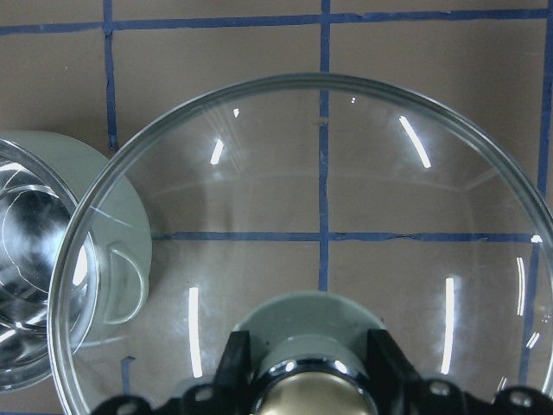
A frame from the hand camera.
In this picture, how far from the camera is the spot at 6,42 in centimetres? ~45.9 cm
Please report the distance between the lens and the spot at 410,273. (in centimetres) ~45.9 cm
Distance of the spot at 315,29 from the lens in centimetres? ~43.4 cm
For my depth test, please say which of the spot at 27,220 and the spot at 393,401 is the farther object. The spot at 27,220
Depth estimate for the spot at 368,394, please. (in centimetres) ~12.3 cm
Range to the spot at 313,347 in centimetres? ~13.4 cm
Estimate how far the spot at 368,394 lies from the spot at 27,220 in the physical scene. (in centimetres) ~44.1 cm
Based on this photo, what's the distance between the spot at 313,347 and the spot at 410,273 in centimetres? ~35.4 cm
